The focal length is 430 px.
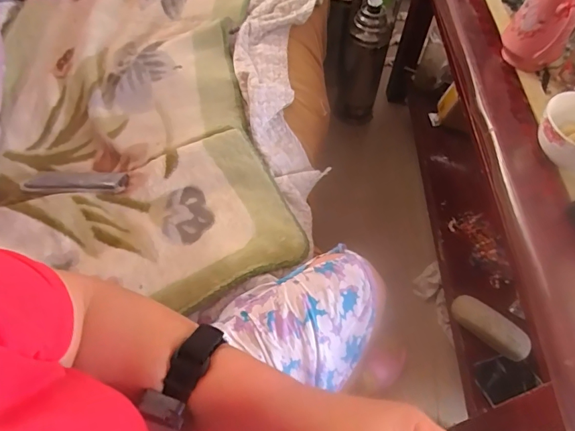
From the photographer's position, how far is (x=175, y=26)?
0.840 metres

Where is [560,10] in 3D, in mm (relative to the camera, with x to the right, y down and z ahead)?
(424, -318, 647)

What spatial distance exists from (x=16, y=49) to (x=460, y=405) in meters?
1.069

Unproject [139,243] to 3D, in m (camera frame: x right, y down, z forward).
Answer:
(-0.203, 0.039, 0.595)

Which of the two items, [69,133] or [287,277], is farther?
[69,133]

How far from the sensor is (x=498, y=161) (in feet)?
2.076

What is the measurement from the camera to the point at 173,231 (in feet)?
1.989

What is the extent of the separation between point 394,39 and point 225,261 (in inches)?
49.97

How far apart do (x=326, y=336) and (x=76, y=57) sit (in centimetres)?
66.5

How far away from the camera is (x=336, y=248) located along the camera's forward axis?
57.1cm

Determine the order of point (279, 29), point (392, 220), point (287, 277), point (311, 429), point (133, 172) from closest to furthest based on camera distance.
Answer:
point (311, 429) → point (287, 277) → point (133, 172) → point (279, 29) → point (392, 220)

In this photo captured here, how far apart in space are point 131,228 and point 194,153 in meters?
0.149

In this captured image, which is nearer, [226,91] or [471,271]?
[226,91]

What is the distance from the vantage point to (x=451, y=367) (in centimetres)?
88.0

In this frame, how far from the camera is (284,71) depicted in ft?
2.590

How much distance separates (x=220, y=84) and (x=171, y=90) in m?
0.085

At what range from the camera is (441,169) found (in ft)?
3.500

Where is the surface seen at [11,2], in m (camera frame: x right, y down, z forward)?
(-0.544, -0.421, 0.868)

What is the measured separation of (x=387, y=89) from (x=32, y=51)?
0.999 meters

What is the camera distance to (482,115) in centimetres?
68.3

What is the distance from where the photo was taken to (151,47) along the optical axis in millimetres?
771

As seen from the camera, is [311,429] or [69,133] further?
[69,133]

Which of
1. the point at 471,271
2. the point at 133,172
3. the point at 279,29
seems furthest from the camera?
the point at 471,271
